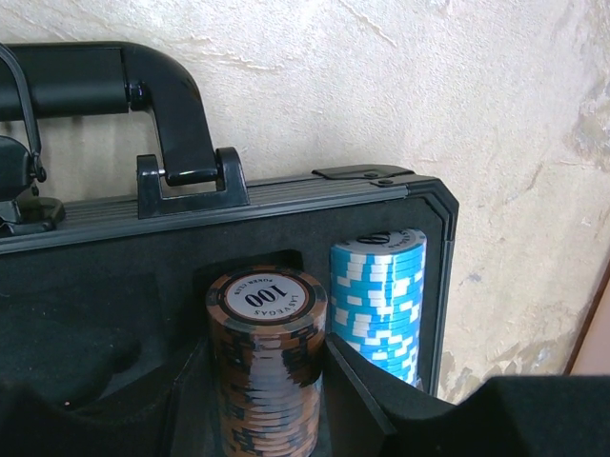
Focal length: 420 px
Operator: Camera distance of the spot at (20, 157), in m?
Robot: 0.130 m
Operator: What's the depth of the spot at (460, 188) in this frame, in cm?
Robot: 23.9 cm
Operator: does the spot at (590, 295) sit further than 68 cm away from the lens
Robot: no
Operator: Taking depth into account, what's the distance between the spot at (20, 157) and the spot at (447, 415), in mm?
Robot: 145 mm
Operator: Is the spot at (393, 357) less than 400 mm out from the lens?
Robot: yes
